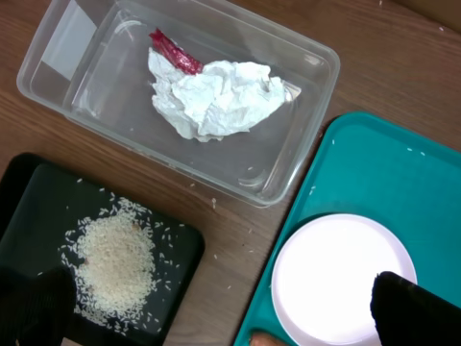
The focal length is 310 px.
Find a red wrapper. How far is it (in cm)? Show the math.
Location: (181, 61)
Endpoints: (150, 34), (198, 72)
Apparent size = sqrt((198 - 150)**2 + (72 - 34)**2) = 61 px
Actual size ~ 8.0 cm
Distance = focal length * actual size / apparent size = 310 * 8.0 / 61 = 40.7 cm
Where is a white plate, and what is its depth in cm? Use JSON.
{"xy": [342, 249], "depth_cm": 41.6}
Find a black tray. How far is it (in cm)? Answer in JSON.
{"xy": [43, 198], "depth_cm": 42.3}
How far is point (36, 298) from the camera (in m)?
0.076
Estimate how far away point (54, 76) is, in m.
0.376
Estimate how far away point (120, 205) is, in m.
0.423
